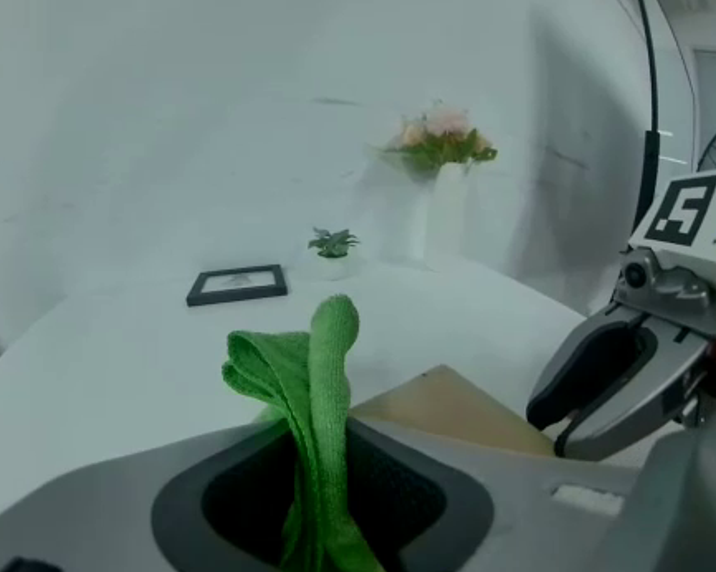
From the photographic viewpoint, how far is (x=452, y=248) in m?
0.491

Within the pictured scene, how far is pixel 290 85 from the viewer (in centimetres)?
35.7

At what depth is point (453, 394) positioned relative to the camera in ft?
0.518

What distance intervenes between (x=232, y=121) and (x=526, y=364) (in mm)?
560

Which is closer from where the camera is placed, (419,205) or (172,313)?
(172,313)

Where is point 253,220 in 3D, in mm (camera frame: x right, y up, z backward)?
(-190, 123, -427)

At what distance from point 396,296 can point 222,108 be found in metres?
0.434

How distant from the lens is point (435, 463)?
6.4cm

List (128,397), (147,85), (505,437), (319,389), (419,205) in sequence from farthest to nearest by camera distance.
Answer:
(419,205), (147,85), (128,397), (505,437), (319,389)

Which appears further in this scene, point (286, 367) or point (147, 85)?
point (147, 85)

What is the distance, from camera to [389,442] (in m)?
0.080

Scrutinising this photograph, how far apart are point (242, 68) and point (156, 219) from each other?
309 mm

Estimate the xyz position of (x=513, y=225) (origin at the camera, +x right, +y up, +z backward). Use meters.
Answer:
(0.465, 0.178, -0.691)

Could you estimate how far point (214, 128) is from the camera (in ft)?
1.112

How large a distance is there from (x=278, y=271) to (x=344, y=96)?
0.350 metres

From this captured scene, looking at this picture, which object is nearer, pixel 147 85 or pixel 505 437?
pixel 505 437

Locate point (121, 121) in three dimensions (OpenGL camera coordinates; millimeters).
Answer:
(-392, 291, -266)

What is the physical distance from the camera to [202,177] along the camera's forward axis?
0.363 m

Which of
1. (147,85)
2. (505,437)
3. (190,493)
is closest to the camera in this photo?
(190,493)

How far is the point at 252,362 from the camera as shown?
106 millimetres

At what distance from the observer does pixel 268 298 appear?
1.212 feet

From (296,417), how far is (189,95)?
0.500 metres

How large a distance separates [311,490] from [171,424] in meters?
0.162
